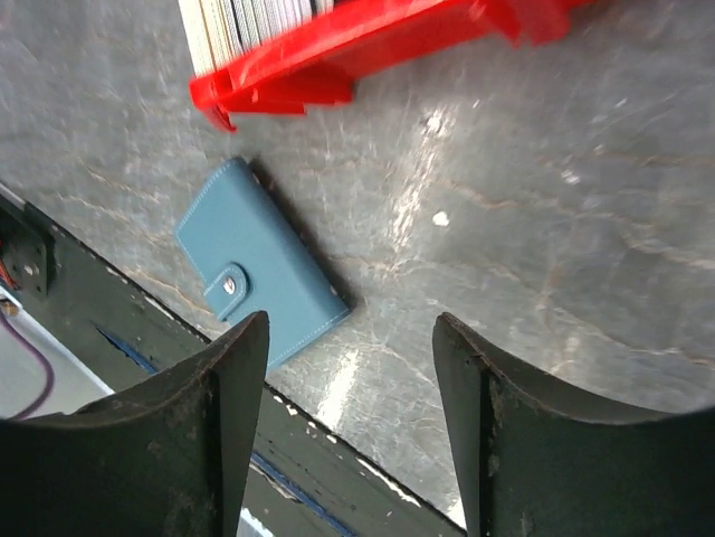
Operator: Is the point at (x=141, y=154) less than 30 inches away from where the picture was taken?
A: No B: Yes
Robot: B
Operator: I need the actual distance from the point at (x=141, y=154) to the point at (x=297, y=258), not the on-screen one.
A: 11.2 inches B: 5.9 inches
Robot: B
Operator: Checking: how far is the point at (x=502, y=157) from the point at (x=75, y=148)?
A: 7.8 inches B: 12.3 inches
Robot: B
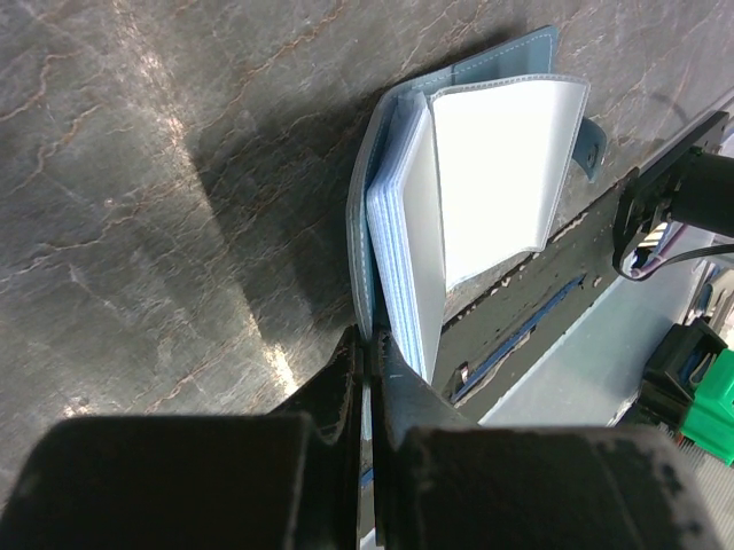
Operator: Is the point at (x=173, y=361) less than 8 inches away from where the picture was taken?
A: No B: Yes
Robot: B
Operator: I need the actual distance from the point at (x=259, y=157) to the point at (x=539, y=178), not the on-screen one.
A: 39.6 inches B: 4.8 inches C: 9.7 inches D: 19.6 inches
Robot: B
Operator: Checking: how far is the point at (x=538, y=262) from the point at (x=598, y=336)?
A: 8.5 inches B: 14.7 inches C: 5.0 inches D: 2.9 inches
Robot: A
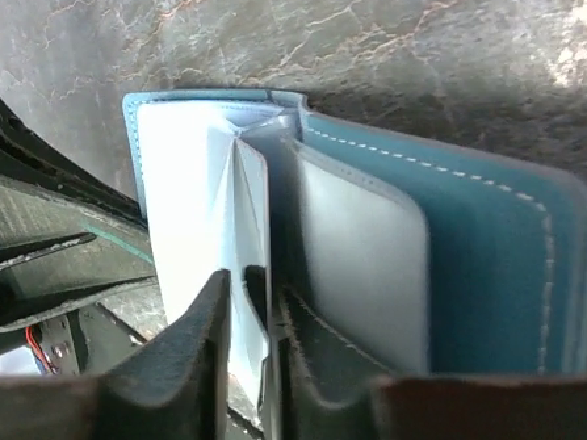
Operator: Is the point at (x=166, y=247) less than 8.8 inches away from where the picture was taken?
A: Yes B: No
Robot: A
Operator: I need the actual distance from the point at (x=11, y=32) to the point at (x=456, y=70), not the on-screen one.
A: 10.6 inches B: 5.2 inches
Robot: A
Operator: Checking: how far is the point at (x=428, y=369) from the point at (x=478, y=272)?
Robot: 0.9 inches
